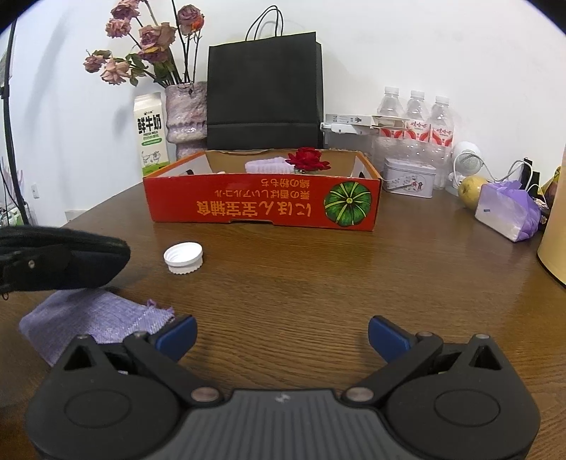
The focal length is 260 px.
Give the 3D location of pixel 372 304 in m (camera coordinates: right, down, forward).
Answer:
(0.074, 0.041, 0.209)

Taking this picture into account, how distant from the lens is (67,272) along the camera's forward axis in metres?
0.155

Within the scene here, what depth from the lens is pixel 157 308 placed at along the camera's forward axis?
200mm

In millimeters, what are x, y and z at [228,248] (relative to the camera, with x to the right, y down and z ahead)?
(-62, -8, 292)

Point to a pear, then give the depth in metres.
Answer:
(472, 191), 0.386 metres

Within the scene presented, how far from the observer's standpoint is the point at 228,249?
0.943 ft

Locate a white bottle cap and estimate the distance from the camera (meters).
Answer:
(183, 257), 0.247 meters

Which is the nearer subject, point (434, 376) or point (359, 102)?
point (434, 376)

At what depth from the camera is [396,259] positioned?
0.266 meters

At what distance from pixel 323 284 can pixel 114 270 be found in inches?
7.51

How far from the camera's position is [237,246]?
296mm

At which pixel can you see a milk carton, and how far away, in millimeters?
(150, 134), 517 millimeters

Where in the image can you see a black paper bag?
(265,88)

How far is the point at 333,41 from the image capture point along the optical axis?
17.81 inches

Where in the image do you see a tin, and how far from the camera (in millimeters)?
(408, 176), 450 millimeters

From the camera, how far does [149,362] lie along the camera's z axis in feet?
0.216

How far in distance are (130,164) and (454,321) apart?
37.31 inches

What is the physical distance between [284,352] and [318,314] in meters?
0.046

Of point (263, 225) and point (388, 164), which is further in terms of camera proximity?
point (388, 164)

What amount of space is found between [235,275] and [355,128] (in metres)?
0.377

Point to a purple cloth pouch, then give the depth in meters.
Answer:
(92,318), 0.176 meters

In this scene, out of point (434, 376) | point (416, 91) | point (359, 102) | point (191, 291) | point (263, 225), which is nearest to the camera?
point (434, 376)

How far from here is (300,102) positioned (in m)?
0.452
